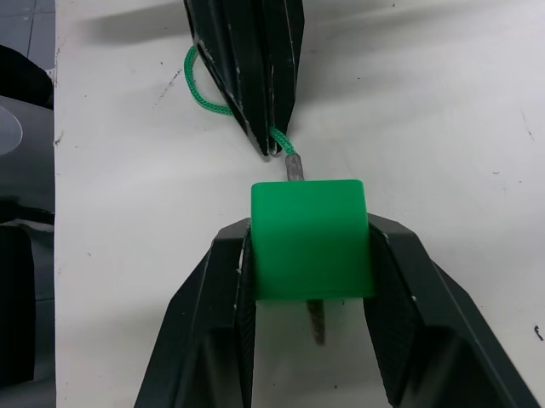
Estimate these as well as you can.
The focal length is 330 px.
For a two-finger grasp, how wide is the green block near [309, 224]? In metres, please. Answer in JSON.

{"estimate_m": 0.027}

